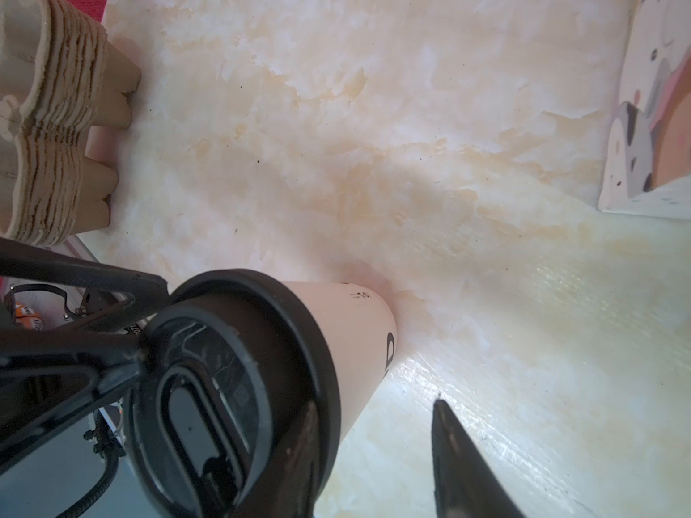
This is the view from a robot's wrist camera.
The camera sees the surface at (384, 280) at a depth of 20.3 cm.
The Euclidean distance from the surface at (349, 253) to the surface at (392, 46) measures 13.7 cm.
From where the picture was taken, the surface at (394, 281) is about 19.9 cm away.
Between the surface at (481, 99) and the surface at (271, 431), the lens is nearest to the surface at (271, 431).
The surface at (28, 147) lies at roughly 28.6 cm from the camera.
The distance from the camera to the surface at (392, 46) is 19.8 cm.
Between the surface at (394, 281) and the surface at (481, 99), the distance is 11.8 cm.
